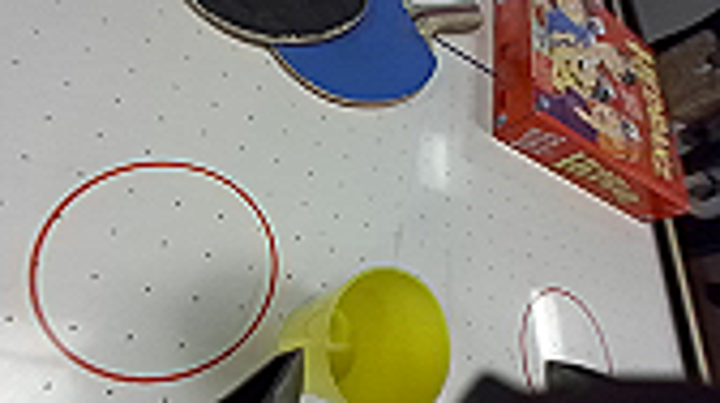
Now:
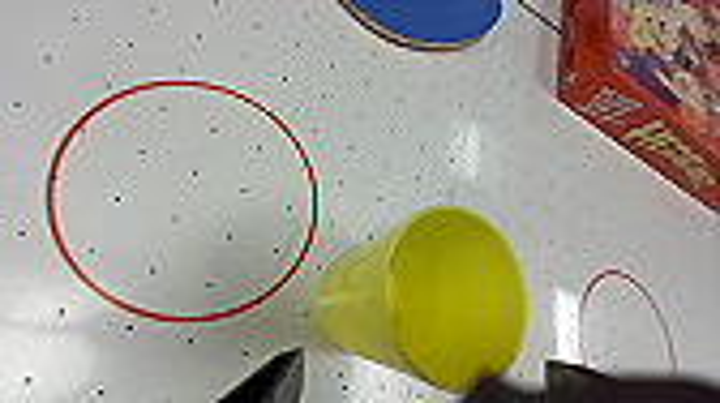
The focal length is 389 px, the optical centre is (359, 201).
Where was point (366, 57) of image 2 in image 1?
[315, 121]
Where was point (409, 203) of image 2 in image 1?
[360, 249]
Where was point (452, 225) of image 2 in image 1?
[386, 279]
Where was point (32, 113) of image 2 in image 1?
[12, 208]
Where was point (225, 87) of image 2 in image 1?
[186, 164]
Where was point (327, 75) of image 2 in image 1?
[280, 140]
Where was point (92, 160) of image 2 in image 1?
[69, 245]
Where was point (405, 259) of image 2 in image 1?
[355, 304]
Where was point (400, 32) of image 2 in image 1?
[345, 94]
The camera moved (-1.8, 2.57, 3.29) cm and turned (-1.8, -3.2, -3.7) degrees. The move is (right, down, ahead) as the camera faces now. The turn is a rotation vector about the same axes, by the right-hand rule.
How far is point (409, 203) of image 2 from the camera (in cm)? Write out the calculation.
In image 1: (360, 249)
Lens distortion: small
With the camera's turn undone = (360, 249) rotated by (1.8, 3.2, 3.7) degrees = (379, 237)
Disparity in y = 237 - 203 = 34 px
Pixels from centre = 237 - 201 = 36 px
Depth = (focal length * move down - pixels from centre * move ahead) / disparity = (389 * 2.57 - 36 * 3.29) / 34 = (999.73 - 118.44) / 34 = 881.29 / 34 = 25.9 cm
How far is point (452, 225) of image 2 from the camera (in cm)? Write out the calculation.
In image 1: (386, 279)
Lens distortion: small
With the camera's turn undone = (386, 279) rotated by (1.8, 3.2, 3.7) degrees = (403, 269)
Disparity in x = 403 - 452 = -49 px
Pixels from centre = 403 - 359 = 44 px
Depth = (focal length * move right - pixels from centre * move ahead) / disparity = (389 * (-1.8) - 44 * 3.29) / (-49) = (-700.2 - 144.76) / (-49) = -844.96 / (-49) = 17.2 cm
